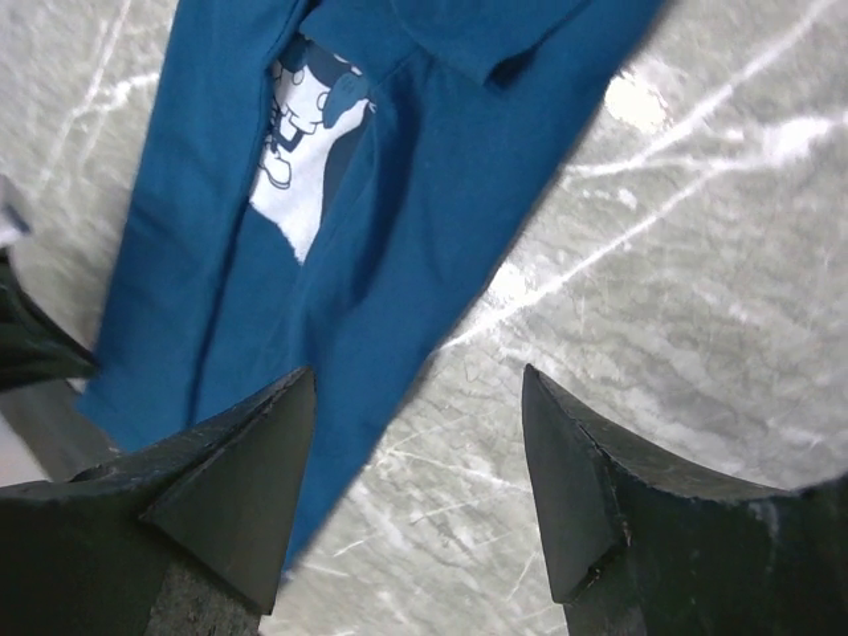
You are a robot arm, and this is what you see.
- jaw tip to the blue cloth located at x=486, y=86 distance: 132mm
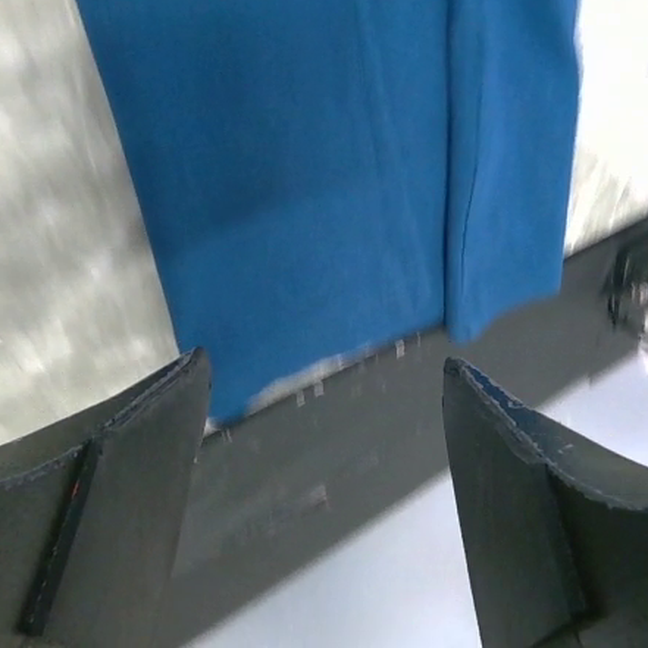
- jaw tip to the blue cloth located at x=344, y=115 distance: 129mm
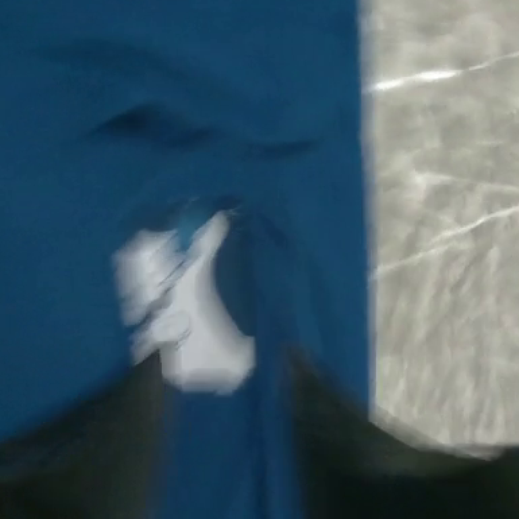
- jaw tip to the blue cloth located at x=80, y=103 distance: 144mm
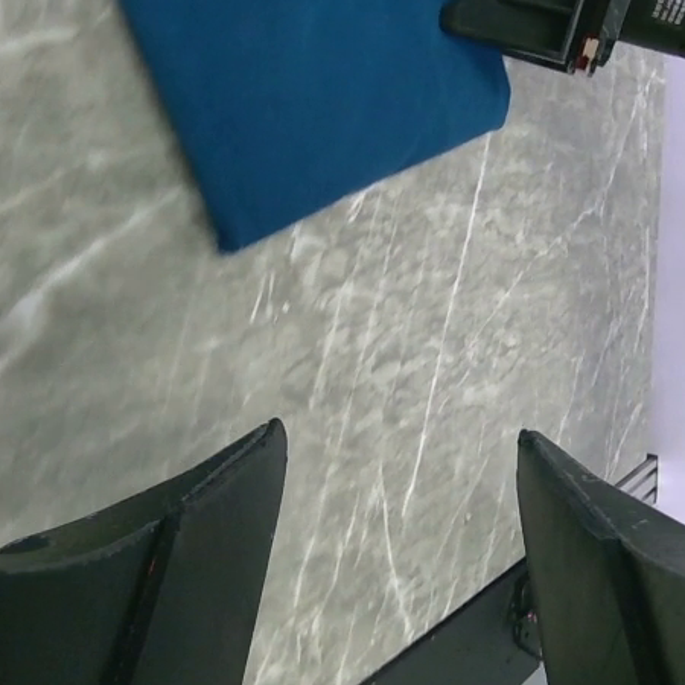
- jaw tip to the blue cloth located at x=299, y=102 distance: 218mm
